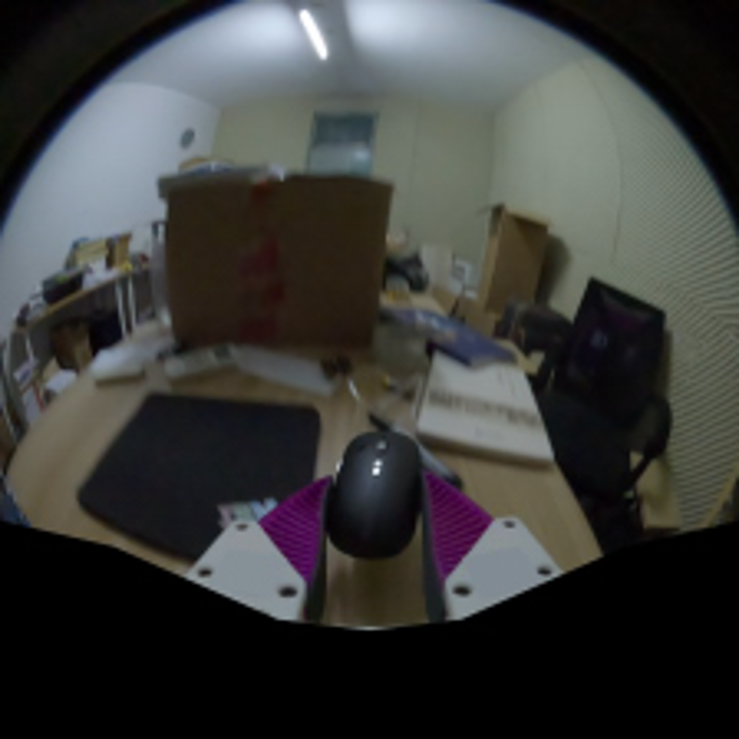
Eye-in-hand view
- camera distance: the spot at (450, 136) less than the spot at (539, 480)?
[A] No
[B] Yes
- [A]
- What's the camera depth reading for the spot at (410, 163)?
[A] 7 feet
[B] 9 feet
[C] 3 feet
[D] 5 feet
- [B]
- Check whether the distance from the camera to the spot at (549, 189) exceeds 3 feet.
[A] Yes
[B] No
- [A]
